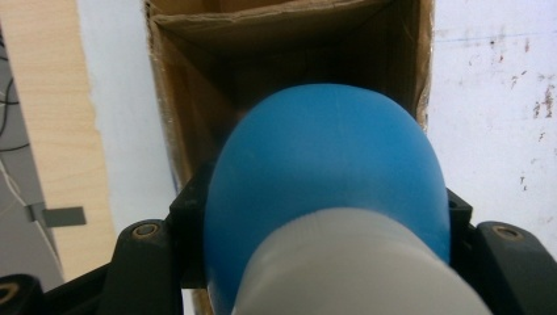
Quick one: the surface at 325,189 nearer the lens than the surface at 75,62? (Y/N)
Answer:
Y
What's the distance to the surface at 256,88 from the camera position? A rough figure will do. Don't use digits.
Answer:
twenty-six centimetres
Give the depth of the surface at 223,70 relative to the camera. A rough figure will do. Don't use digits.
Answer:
twenty-two centimetres
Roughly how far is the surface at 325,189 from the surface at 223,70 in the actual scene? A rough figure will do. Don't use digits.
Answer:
eighteen centimetres
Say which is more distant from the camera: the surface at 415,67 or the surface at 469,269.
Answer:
the surface at 415,67
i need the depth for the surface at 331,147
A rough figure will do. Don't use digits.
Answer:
eight centimetres
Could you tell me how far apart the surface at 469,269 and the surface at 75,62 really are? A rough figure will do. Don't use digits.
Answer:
thirty-four centimetres
